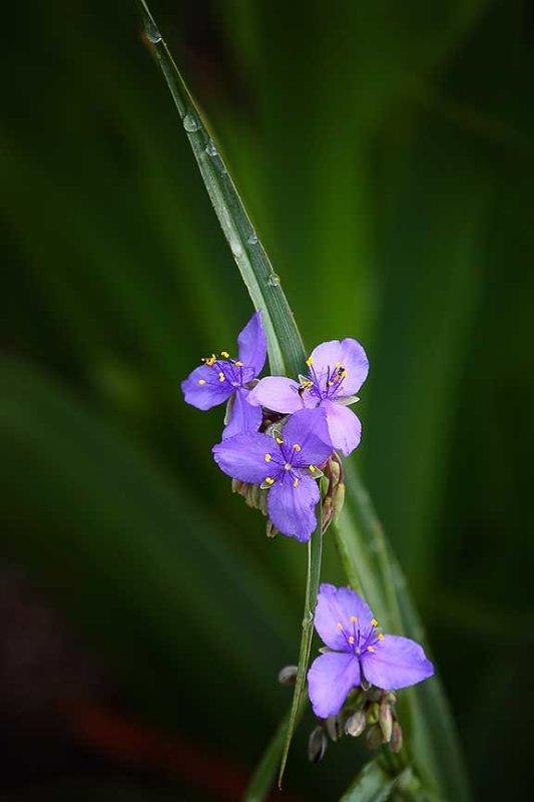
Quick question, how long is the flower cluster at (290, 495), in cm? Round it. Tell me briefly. The length of the flower cluster at (290, 495) is about 11 cm.
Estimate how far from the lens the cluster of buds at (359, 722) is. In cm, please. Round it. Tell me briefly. The cluster of buds at (359, 722) has a depth from the camera of 33 cm.
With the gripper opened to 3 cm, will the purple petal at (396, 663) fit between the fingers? yes
